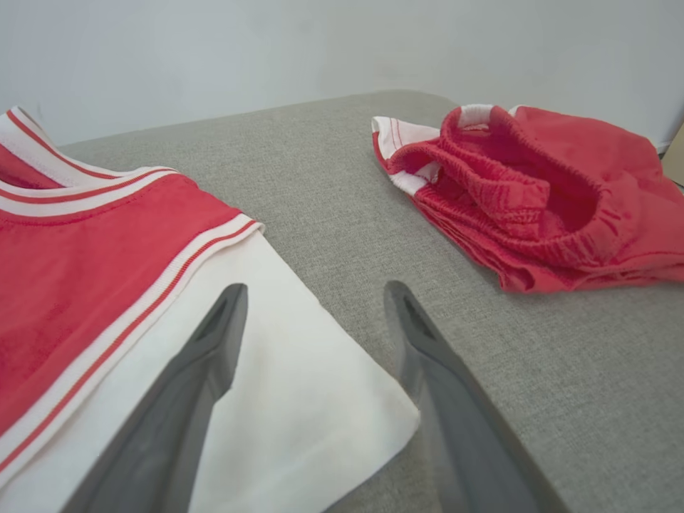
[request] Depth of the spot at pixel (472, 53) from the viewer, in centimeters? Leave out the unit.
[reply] 58.7
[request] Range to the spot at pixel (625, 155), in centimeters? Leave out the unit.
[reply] 23.1
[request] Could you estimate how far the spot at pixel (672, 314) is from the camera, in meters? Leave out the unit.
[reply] 0.163
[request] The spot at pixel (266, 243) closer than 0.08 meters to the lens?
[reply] no
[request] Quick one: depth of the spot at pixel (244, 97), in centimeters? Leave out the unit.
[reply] 51.3
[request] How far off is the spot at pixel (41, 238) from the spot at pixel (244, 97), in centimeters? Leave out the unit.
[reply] 40.6
